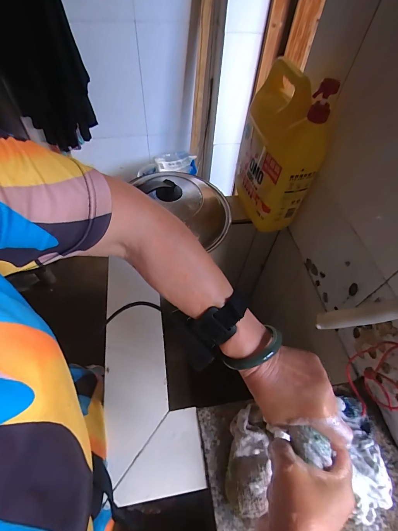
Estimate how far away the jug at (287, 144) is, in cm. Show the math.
Opposite edges: (300, 70), (260, 231)
True span ≈ 36.4 cm
Apparent span = √((300 − 260)² + (231 − 70)²) = 166 px
Focal length ≈ 280 px
Depth = focal length × true span / apparent span = 280 × 36.4 / 166 = 61.4 cm
